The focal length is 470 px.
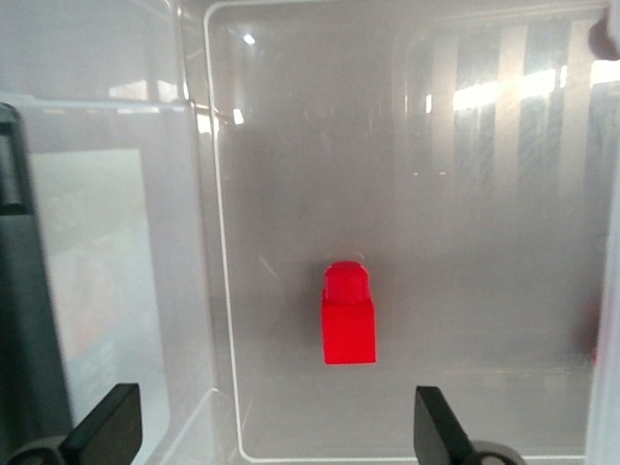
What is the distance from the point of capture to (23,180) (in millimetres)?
129

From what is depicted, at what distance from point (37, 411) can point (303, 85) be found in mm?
212

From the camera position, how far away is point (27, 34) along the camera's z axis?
164 millimetres

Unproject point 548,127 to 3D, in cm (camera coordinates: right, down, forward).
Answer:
(14.1, -6.2, 27.6)

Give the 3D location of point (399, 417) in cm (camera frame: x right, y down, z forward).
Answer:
(6.2, 12.8, 32.0)

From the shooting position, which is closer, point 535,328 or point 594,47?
point 594,47

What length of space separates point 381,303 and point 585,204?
0.456 feet

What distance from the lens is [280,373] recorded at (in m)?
0.316

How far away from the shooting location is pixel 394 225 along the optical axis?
291 millimetres

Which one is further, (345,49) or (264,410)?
(264,410)

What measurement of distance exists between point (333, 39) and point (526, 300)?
203 mm

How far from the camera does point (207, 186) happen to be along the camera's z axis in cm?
29.2

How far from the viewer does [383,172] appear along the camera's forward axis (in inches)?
11.21

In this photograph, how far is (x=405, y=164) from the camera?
0.283 metres

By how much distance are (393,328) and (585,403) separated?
142mm

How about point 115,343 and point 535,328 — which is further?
point 535,328

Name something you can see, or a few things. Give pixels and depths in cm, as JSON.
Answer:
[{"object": "red block", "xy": [350, 317], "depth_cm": 26.6}]

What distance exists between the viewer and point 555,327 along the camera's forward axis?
30.2cm
